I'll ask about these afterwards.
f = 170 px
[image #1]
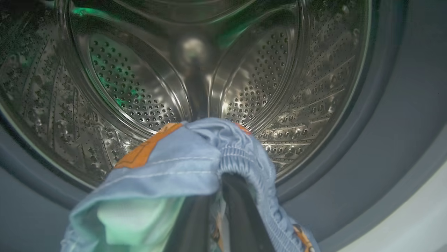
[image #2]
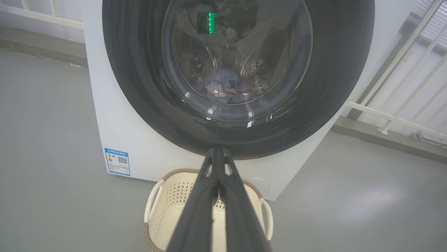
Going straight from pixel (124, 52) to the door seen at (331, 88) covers forty-one centimetres.
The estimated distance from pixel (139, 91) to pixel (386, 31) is fifty-one centimetres.
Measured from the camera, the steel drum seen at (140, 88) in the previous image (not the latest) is thirty-eight centimetres away.
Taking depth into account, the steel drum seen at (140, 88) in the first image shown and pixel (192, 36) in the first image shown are sixteen centimetres apart.
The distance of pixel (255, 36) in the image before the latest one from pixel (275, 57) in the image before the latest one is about six centimetres.
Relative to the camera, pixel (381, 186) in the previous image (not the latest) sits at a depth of eleven centimetres.
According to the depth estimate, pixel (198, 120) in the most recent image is forty centimetres from the camera.
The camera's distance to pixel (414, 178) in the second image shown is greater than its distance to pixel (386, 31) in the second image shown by eighty-five centimetres.
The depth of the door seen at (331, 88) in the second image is thirty-five centimetres.
